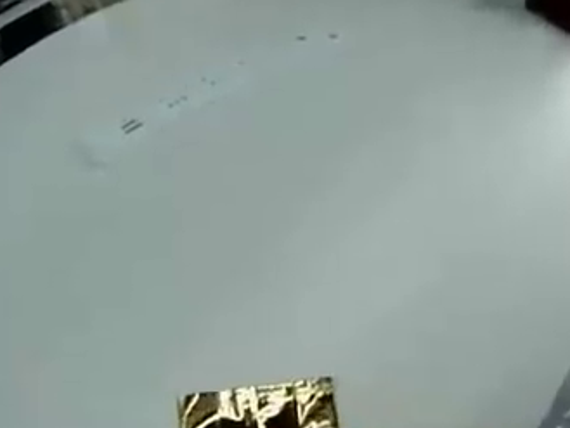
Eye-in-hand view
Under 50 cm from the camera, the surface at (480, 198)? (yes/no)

Yes

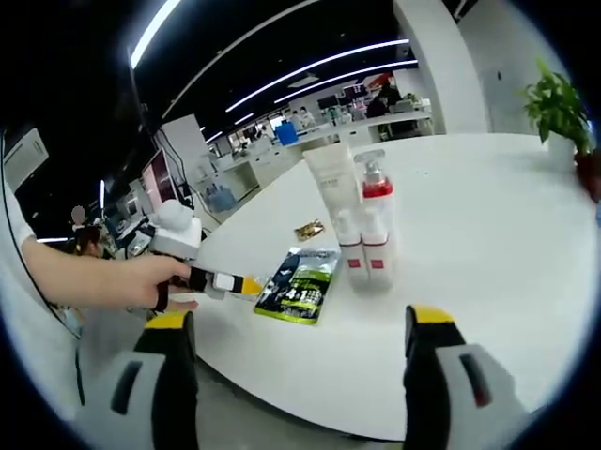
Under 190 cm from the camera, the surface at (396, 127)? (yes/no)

No

